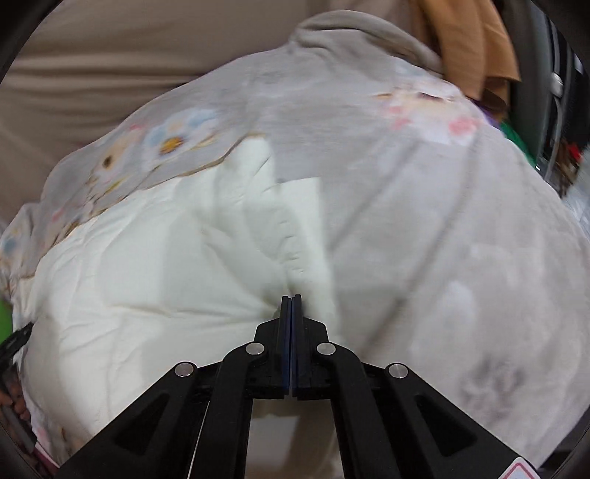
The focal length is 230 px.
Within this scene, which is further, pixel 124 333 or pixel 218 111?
pixel 218 111

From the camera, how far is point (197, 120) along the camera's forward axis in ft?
1.15

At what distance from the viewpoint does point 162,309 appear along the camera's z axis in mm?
151

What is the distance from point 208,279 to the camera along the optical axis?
0.512 ft

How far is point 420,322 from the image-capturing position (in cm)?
14.0

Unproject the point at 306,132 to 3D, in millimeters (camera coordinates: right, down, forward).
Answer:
(12, -152, 273)

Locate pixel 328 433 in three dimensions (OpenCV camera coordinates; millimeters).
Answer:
(21, 123, 114)

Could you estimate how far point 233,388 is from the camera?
2.17 inches

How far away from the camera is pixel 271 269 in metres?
0.16

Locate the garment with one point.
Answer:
[147, 265]

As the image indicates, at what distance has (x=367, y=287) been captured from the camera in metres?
0.16

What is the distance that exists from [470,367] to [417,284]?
0.08 m

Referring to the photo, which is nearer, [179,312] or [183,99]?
[179,312]

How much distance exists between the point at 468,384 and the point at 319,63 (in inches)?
20.85

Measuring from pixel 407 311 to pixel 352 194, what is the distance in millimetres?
116

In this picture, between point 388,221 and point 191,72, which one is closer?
point 388,221

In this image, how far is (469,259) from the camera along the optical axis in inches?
5.97

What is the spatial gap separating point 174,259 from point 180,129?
32.7cm
